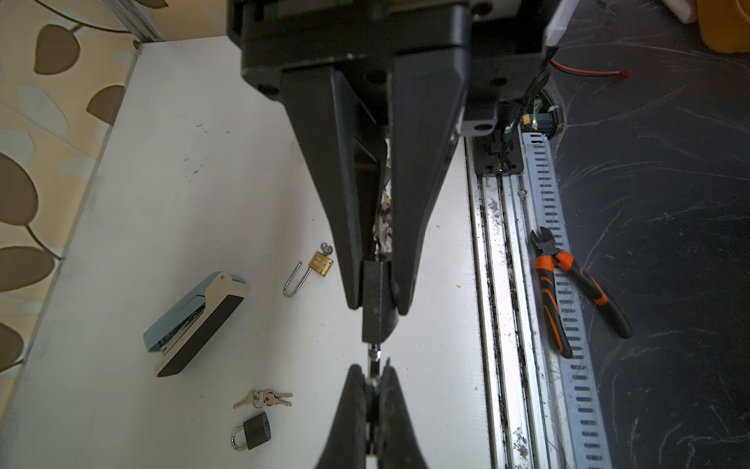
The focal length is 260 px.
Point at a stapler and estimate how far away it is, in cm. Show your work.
Location: (183, 329)
Endpoints: (161, 353), (232, 275)
Size in pixels = sqrt((232 - 161)^2 + (353 - 275)^2) = 105 px
Actual size: about 14.5 cm
Distance from the camera = focal length * actual size / size in pixels = 260 * 14.5 / 105 = 35.9 cm
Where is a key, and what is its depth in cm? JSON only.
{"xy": [272, 396], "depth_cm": 35.8}
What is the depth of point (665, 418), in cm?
30.5
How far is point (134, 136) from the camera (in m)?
0.528
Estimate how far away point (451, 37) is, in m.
0.067
